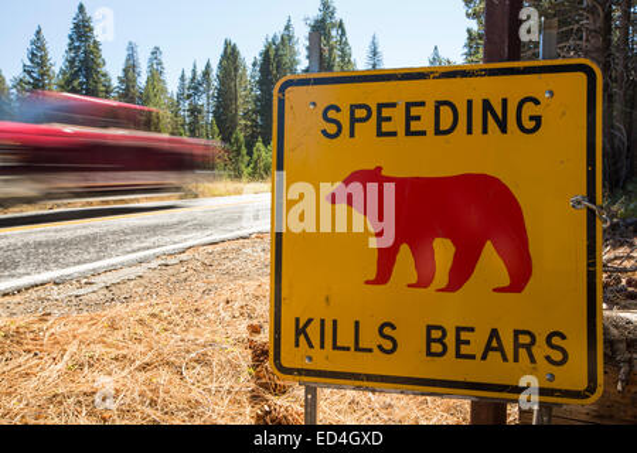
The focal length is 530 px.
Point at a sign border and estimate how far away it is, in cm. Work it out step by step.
Position in the image: (590, 227)
Edges: (438, 68), (466, 394)
Span in pixels = sqrt((466 - 438)^2 + (394 - 68)^2) = 327 px
Real span: about 90.0 cm
Distance from the camera = focal length * real span / span in pixels = 530 * 90.0 / 327 = 145.9 cm
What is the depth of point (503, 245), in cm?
145.1
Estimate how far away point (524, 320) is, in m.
1.46
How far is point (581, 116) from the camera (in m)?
1.45
